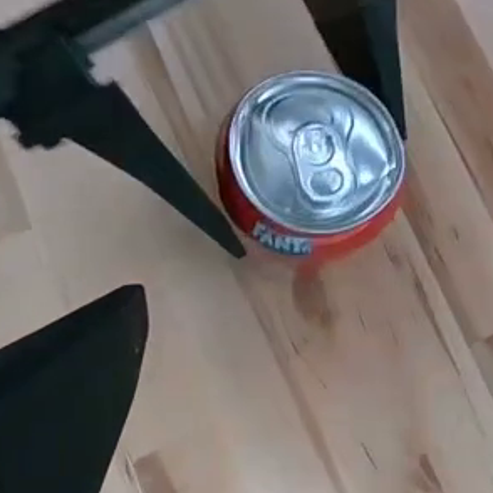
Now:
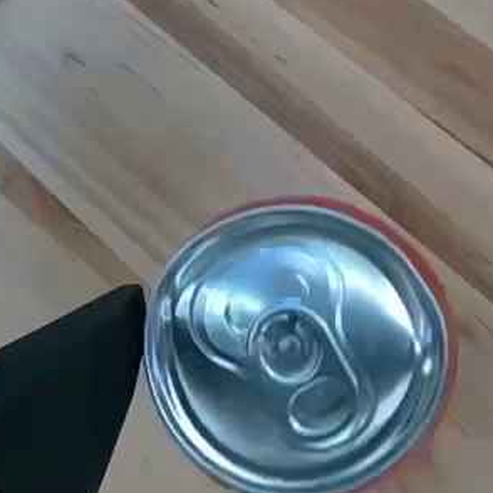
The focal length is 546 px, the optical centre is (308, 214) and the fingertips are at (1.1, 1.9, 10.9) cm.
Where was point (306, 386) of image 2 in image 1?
[320, 168]
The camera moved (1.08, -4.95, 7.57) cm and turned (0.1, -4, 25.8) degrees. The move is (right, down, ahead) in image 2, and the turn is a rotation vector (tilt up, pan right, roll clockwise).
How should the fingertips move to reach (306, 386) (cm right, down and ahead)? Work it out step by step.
Same point in image 1: (320, 168)
Lens distortion: small
With the camera's turn undone = (320, 168) rotated by (-0.1, 4, -25.8) degrees = (336, 160)
Disparity in y = 160 - 386 = -226 px
Pixels from centre = 160 - 214 = -54 px
Depth = (focal length * move down - pixels from centre * move ahead) / disparity = (546 * (-4.95) - (-54) * 7.57) / (-226) = (-2702.7 - (-408.78)) / (-226) = -2293.92 / (-226) = 10.2 cm
Right of the camera = (x - centre x) * depth / focal length = (306 - 308) * 10.2 / 546 = 0.0 cm
Down from the camera = (y - centre y) * depth / focal length = (386 - 214) * 10.2 / 546 = 3.2 cm
Offset = (right, down, depth) - fingertips = (0.0, 3.2, 10.2) - (1.1, 1.9, 10.9) = (-1.1, 1.3, -0.7) cm
Between the fingers? yes
